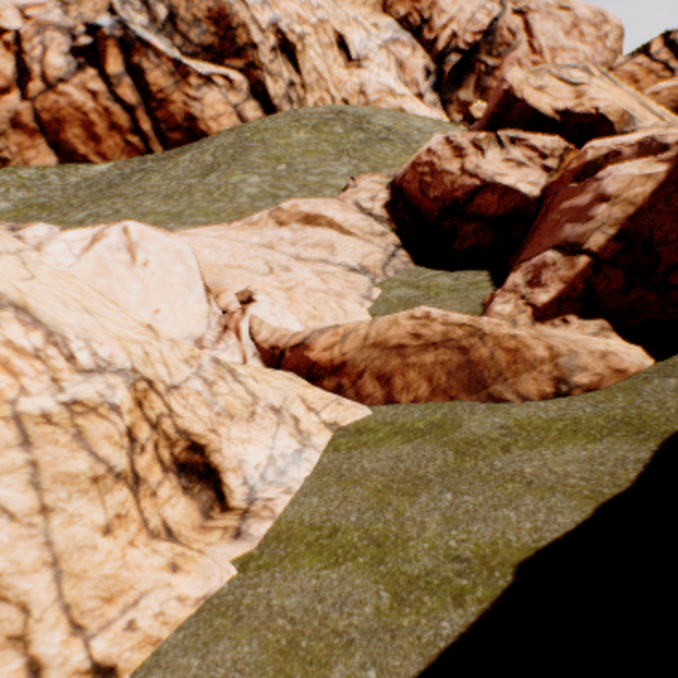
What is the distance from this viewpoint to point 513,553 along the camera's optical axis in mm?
7018

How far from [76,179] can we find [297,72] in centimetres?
1977

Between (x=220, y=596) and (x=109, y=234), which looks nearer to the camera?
(x=220, y=596)

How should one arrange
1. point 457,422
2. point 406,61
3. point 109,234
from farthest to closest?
point 406,61 → point 109,234 → point 457,422

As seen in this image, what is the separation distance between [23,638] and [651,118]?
27.6m

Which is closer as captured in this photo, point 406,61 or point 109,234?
point 109,234

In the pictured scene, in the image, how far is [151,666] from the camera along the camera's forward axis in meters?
6.70

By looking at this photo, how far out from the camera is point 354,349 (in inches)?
491

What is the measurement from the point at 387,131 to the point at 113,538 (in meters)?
37.9

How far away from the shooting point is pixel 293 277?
18710 mm

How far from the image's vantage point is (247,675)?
6212 millimetres

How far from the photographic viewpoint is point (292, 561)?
782cm

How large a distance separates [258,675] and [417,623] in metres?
1.79

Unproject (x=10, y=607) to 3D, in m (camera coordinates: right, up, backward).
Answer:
(-3.43, -2.82, -6.17)

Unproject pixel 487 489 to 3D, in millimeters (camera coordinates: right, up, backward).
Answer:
(2139, -2164, -8300)

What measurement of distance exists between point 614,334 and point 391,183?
14.8m

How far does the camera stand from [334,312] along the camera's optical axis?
16697mm

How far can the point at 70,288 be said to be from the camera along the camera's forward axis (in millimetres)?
9222

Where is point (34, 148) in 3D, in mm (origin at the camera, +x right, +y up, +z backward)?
(-20962, 13067, -41960)

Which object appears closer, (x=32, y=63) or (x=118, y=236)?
(x=118, y=236)

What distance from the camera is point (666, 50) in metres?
61.8

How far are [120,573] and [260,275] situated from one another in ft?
39.2

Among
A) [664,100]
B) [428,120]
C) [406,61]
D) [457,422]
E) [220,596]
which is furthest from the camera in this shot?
[406,61]
